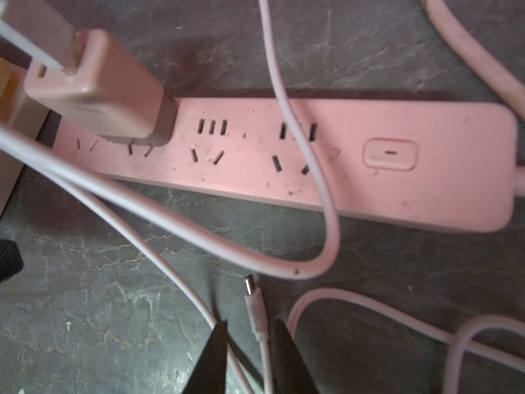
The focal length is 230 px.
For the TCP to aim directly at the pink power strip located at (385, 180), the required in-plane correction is five centimetres right and six centimetres up.
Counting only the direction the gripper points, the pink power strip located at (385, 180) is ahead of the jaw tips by two centimetres.
